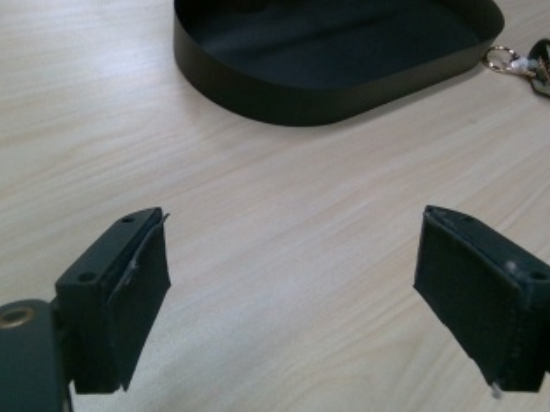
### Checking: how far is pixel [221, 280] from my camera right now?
About 0.167 meters.

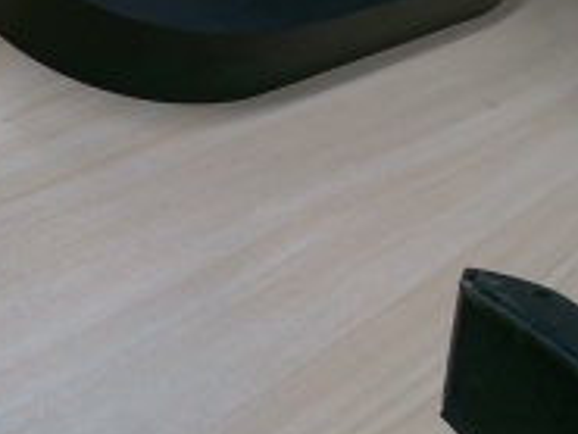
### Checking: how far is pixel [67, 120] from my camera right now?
About 0.206 meters.

